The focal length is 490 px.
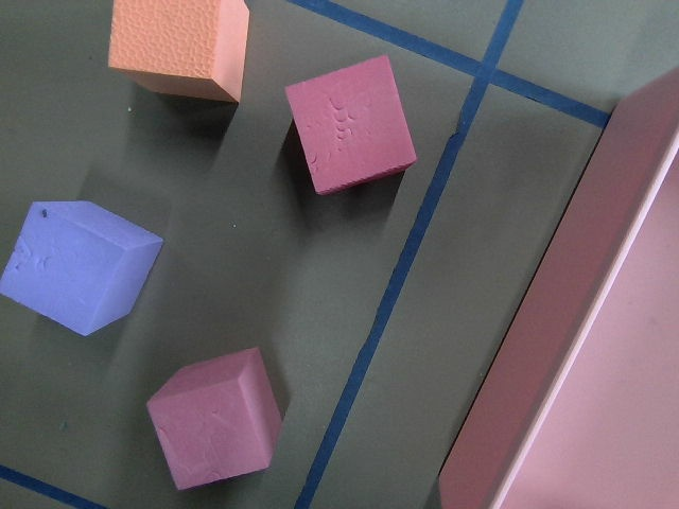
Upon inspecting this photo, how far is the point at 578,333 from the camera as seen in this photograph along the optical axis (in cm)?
23.9

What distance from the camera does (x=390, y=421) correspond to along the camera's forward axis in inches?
13.75

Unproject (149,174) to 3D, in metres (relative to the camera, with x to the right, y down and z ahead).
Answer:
(-0.131, -0.054, 0.336)

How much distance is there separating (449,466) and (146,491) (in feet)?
0.724

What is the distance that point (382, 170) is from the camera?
0.274 meters

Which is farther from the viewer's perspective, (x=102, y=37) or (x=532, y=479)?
(x=532, y=479)

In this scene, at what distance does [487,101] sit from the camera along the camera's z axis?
32.4cm

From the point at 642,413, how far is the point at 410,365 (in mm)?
166

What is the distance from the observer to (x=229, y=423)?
0.960 ft

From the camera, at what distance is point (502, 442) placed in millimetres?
270

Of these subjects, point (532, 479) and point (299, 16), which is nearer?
point (299, 16)

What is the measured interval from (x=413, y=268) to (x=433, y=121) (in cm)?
10.0

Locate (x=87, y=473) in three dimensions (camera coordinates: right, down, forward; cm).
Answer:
(-18.7, 16.3, 36.1)

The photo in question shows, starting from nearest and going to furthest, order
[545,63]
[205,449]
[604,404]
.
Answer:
[205,449]
[545,63]
[604,404]

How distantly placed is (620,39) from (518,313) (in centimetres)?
19.1

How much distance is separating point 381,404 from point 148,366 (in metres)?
0.169

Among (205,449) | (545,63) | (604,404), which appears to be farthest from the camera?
(604,404)

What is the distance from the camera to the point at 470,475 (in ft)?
0.965

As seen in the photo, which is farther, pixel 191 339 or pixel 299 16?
pixel 191 339

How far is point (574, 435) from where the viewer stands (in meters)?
0.345

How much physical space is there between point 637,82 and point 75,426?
45.7 cm

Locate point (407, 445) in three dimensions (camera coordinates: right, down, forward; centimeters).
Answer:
(4.8, 13.8, 35.1)

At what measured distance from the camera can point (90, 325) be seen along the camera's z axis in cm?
28.9
